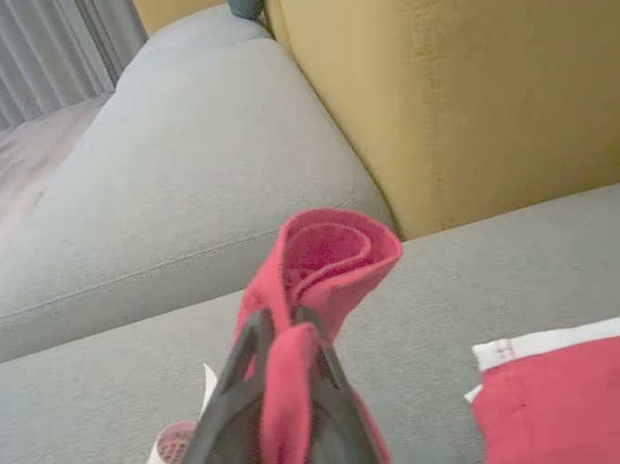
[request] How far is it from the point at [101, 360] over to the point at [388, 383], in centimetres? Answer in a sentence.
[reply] The 3D distance between the point at [101, 360] and the point at [388, 383] comes to 23 cm.
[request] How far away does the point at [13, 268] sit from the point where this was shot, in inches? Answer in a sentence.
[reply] The point at [13, 268] has a depth from the camera of 22 in.
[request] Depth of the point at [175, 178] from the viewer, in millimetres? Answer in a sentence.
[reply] The point at [175, 178] lies at roughly 628 mm from the camera.
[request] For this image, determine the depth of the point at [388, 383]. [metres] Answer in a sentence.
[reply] The z-distance from the camera to the point at [388, 383] is 0.25 m.
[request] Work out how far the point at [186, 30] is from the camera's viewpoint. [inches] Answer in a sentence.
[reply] From where the picture was taken, the point at [186, 30] is about 73 in away.
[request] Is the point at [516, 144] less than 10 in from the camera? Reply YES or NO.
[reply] NO.
